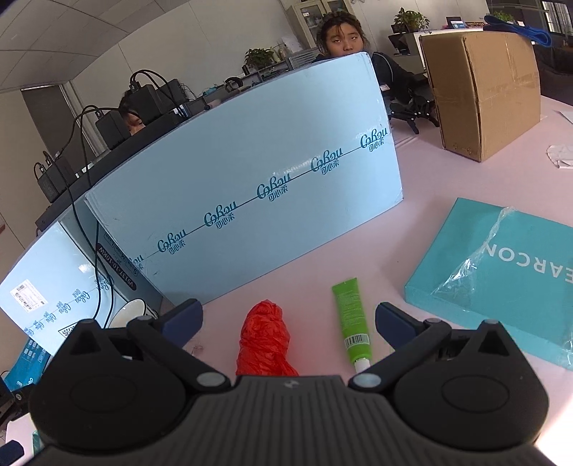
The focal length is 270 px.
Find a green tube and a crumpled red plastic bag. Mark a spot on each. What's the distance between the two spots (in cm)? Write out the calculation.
Green tube: pixel (351, 322), depth ≈ 30.8 cm
Crumpled red plastic bag: pixel (265, 340), depth ≈ 28.7 cm
Gap in the image plane ≈ 10.4 cm
Depth gap = 30.8 - 28.7 = 2.1 cm
Total distance = √(gap in the image plane² + depth gap²) = √(10.4² + 2.1²) = 10.6 cm
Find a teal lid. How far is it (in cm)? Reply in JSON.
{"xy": [501, 265], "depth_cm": 24.5}
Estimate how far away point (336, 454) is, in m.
0.03
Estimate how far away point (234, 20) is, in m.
2.80
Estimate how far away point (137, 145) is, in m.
0.37
